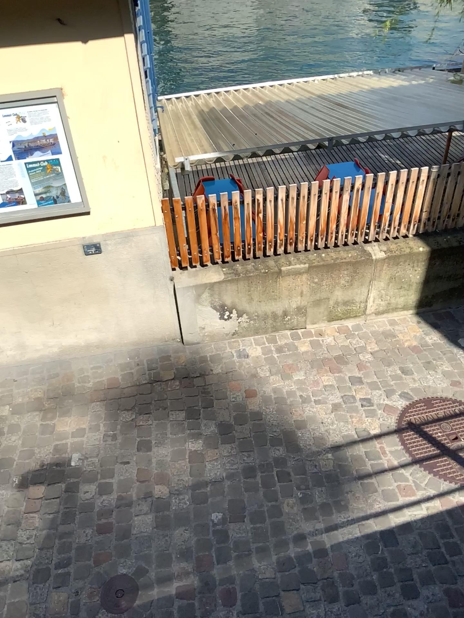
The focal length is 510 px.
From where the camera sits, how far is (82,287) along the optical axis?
3570 mm

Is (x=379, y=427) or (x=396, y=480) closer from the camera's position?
(x=396, y=480)

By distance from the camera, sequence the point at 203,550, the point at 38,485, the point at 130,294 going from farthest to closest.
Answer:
1. the point at 130,294
2. the point at 38,485
3. the point at 203,550

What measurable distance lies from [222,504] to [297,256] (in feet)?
5.99

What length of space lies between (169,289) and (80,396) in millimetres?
987

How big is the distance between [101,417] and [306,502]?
4.84 ft

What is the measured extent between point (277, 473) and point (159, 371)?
1.21 m

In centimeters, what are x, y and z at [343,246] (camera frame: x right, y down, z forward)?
(83, -46, 388)

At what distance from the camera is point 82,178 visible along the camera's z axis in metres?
3.13

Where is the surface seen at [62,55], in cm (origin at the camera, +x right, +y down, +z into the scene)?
(-90, -134, 273)

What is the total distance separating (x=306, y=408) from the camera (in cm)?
360

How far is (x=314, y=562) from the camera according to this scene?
2699 millimetres

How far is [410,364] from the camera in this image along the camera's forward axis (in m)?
3.96

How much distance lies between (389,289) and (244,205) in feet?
4.80

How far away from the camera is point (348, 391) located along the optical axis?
12.2ft

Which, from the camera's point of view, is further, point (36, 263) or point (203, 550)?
point (36, 263)

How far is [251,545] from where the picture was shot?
2.78m

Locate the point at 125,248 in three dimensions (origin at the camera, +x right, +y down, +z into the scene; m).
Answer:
(-0.72, -0.40, 3.47)

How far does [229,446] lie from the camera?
3.32 metres

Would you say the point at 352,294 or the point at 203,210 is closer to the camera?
the point at 203,210

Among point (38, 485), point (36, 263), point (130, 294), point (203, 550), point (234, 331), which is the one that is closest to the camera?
point (203, 550)

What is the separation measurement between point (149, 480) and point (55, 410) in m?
0.90

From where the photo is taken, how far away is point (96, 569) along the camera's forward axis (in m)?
2.68
